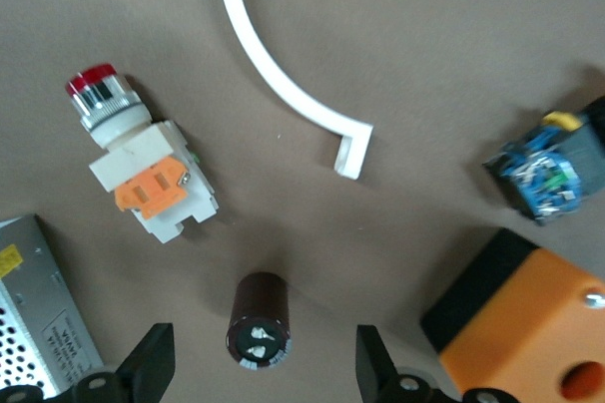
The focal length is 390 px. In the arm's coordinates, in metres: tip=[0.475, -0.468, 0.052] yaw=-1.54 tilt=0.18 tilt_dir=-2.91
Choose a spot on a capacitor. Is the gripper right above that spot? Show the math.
Capacitor: pixel (258, 320)
Where the gripper would land: (264, 338)
Error right in the picture ≈ -0.003 m
Error up in the picture ≈ 0.009 m
Picture right, in the arm's axes = (cos(yaw), sin(yaw)) = (cos(-1.54), sin(-1.54)) = (0.031, -1.000)
Picture up, in the arm's axes = (-sin(yaw), cos(yaw)) = (1.000, 0.031)
Move = error right × picture right + error up × picture up = -0.003 × (0.031, -1.000) + 0.009 × (1.000, 0.031) = (0.009, 0.003) m
Target = tip + move = (0.475, -0.468) + (0.009, 0.003) = (0.484, -0.465) m
Length of the move = √(0.009² + 0.003²) = 0.009 m
Lined up (within 0.02 m)? 0.009 < 0.02, so yes
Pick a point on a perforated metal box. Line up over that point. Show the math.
Perforated metal box: pixel (21, 303)
Where the gripper would land: (264, 338)
Error right in the picture ≈ -0.114 m
Error up in the picture ≈ 0.015 m
Picture right, in the arm's axes = (cos(yaw), sin(yaw)) = (cos(-1.54), sin(-1.54)) = (0.031, -1.000)
Picture up, in the arm's axes = (-sin(yaw), cos(yaw)) = (1.000, 0.031)
Move = error right × picture right + error up × picture up = -0.114 × (0.031, -1.000) + 0.015 × (1.000, 0.031) = (0.011, 0.114) m
Target = tip + move = (0.475, -0.468) + (0.011, 0.114) = (0.486, -0.354) m
Length of the move = √(0.011² + 0.114²) = 0.115 m
Lined up before moving (within 0.02 m)? 0.115 ≥ 0.02, so no
